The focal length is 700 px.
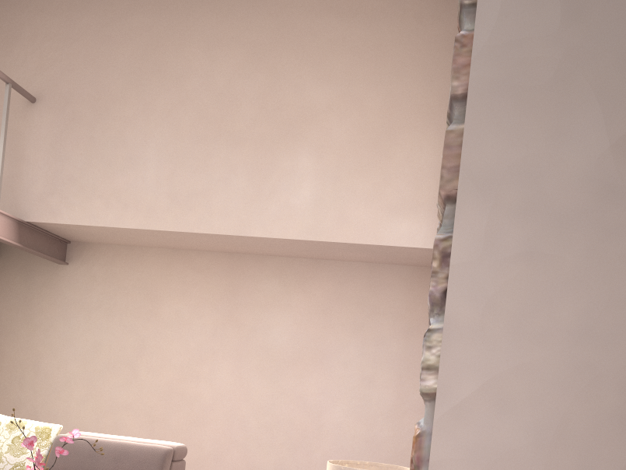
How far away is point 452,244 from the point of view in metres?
0.53

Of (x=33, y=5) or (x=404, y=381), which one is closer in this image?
(x=404, y=381)

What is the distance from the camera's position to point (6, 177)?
19.2ft

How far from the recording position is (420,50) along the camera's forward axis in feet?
18.0

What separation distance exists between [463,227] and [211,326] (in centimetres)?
558

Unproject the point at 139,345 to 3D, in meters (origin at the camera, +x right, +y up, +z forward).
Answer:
(-1.50, -0.94, 6.05)

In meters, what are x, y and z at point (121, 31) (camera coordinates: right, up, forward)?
(-1.47, 1.51, 5.93)

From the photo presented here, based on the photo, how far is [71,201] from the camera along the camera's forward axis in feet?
18.7

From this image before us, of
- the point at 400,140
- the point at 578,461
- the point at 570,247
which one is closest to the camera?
the point at 578,461

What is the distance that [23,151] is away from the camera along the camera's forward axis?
19.2ft

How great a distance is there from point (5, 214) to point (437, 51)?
11.1ft

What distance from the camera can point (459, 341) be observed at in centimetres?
51

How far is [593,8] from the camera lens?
1.82 ft

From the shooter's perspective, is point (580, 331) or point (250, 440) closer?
point (580, 331)

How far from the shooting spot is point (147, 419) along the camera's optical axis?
588 cm

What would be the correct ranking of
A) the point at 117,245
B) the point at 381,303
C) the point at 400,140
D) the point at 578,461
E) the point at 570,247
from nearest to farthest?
1. the point at 578,461
2. the point at 570,247
3. the point at 400,140
4. the point at 381,303
5. the point at 117,245

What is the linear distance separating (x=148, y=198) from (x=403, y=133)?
6.45 feet

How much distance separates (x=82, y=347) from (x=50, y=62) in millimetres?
2273

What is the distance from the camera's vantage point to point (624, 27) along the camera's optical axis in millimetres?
546

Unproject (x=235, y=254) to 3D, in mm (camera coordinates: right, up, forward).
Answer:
(-658, -167, 6091)

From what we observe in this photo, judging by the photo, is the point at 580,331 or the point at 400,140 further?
the point at 400,140

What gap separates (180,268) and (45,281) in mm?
1247

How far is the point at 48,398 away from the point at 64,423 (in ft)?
0.88
